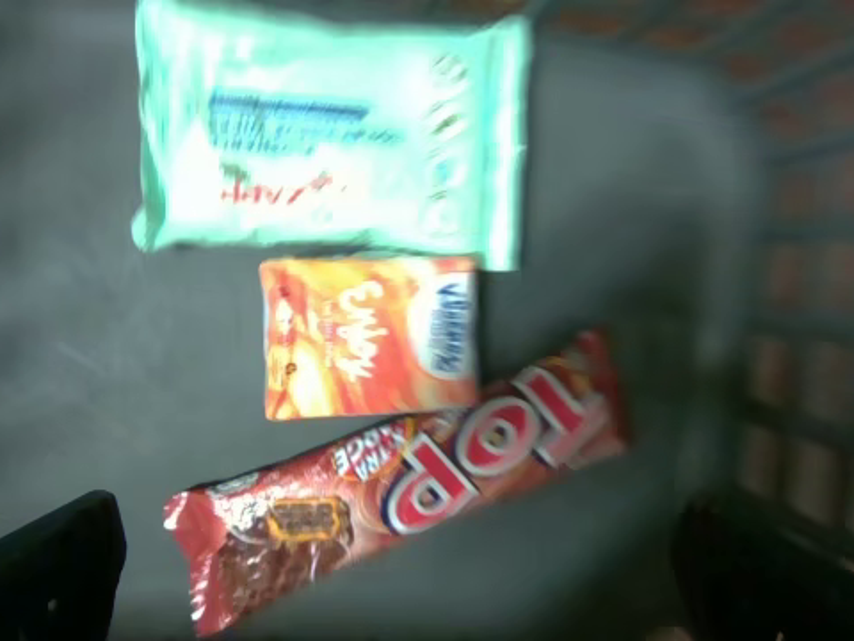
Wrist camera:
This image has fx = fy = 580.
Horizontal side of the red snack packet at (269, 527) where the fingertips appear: right
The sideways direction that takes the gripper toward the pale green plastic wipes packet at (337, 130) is left.
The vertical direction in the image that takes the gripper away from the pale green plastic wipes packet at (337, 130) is down.
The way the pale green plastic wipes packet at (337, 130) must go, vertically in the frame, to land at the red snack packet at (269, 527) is down.
